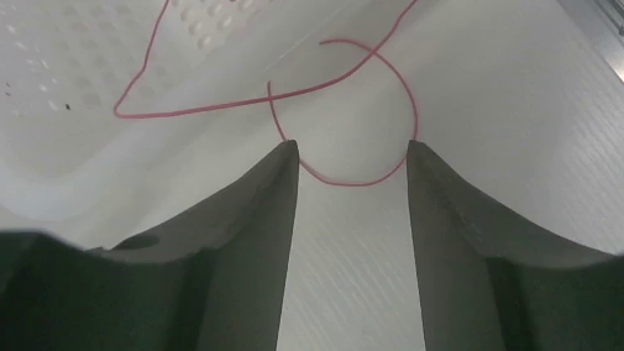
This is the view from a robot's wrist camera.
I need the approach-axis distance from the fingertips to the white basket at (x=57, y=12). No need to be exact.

~0.09 m

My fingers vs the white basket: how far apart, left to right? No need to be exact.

0.14 m left

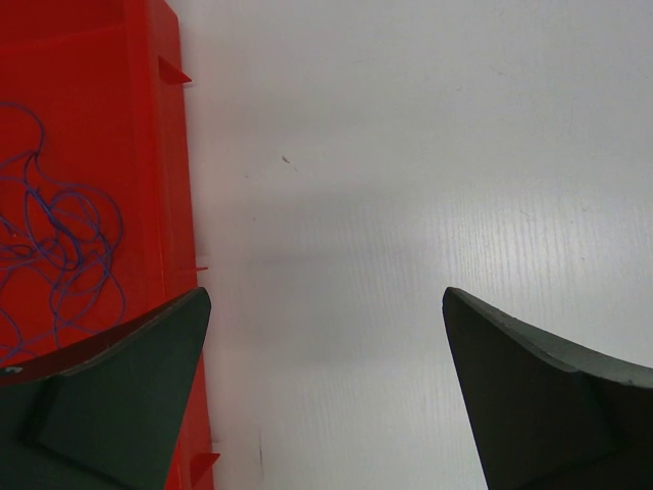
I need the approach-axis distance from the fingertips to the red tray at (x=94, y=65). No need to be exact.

~0.24 m

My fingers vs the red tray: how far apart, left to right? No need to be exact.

0.19 m left

